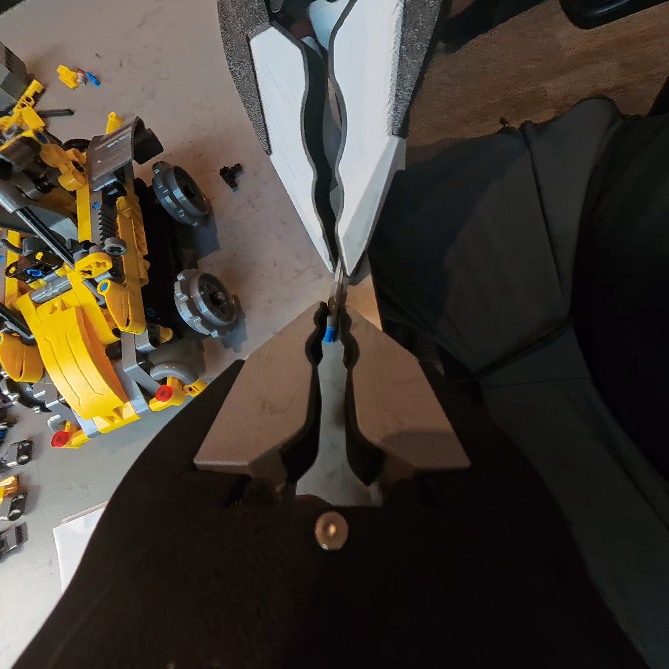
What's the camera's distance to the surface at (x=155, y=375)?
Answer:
13.7 cm
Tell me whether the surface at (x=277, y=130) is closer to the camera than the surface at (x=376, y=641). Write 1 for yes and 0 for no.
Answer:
0
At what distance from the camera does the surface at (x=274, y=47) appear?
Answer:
11.3 cm
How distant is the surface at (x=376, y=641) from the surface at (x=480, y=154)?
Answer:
32.9 cm
